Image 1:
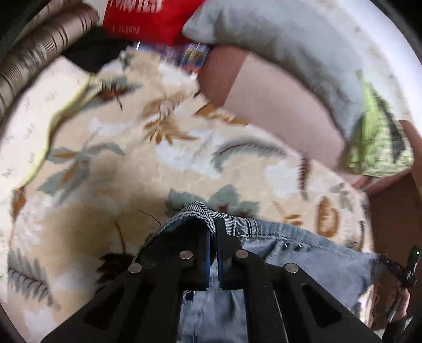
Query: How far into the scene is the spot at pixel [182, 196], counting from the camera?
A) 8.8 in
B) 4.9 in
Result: A) 8.8 in
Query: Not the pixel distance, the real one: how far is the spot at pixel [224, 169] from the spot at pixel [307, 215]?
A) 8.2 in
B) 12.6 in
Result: A) 8.2 in
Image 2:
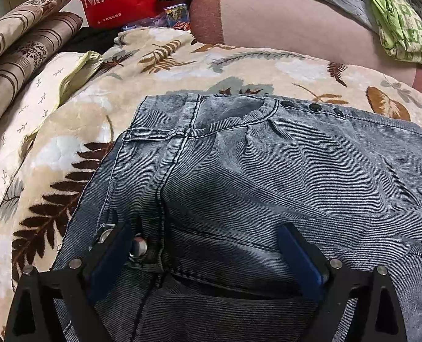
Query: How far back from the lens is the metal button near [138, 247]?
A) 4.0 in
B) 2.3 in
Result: A) 4.0 in
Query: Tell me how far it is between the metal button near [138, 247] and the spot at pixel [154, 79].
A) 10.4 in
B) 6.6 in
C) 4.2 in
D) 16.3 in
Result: A) 10.4 in
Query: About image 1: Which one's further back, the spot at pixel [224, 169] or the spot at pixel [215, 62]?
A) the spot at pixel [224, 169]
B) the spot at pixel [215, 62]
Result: B) the spot at pixel [215, 62]
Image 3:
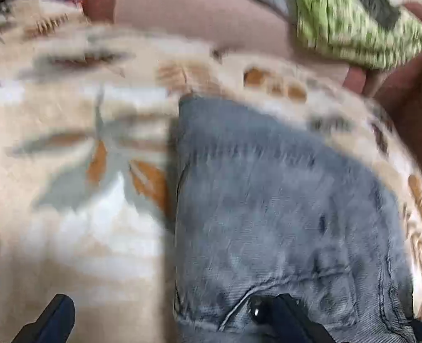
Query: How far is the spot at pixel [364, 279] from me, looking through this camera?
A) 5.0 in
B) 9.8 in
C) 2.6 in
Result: A) 5.0 in
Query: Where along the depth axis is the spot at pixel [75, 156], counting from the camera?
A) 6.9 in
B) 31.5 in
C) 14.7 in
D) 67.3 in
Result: A) 6.9 in
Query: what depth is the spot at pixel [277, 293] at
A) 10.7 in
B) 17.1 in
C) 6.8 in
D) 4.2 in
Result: D) 4.2 in
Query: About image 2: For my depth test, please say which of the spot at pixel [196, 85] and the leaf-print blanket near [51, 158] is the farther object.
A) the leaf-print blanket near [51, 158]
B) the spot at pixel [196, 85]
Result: B) the spot at pixel [196, 85]
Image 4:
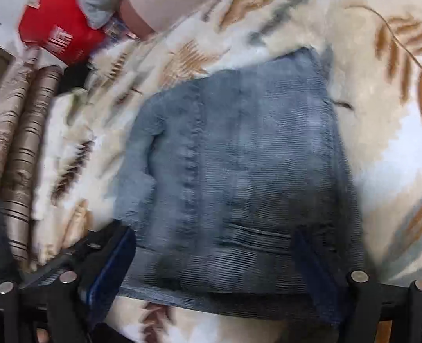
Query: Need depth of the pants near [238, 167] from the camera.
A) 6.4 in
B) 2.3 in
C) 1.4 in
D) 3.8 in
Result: A) 6.4 in
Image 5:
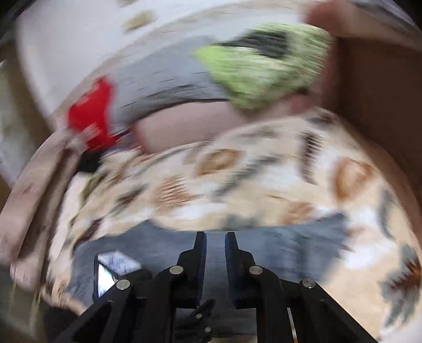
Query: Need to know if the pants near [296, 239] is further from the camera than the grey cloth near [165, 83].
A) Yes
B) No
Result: B) No
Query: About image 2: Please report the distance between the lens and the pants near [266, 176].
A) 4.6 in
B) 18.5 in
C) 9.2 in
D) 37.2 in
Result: A) 4.6 in
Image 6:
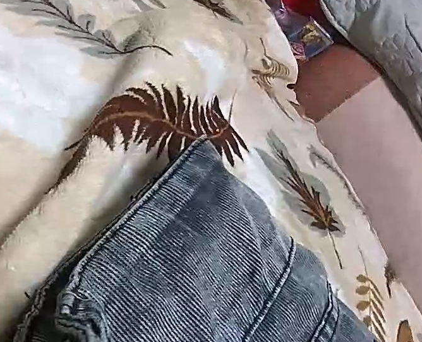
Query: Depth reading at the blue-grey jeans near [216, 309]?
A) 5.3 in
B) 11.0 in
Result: A) 5.3 in
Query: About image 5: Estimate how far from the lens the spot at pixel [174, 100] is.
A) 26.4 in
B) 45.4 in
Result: A) 26.4 in
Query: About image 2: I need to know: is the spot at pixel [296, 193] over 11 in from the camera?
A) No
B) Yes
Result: A) No
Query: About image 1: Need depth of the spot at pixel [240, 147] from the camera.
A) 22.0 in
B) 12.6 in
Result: B) 12.6 in
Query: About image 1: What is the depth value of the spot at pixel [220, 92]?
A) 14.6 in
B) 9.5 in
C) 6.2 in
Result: A) 14.6 in
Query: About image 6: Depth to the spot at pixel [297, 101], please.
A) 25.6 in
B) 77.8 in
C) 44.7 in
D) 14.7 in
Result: A) 25.6 in
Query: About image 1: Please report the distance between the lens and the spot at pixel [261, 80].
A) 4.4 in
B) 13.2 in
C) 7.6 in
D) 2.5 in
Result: B) 13.2 in
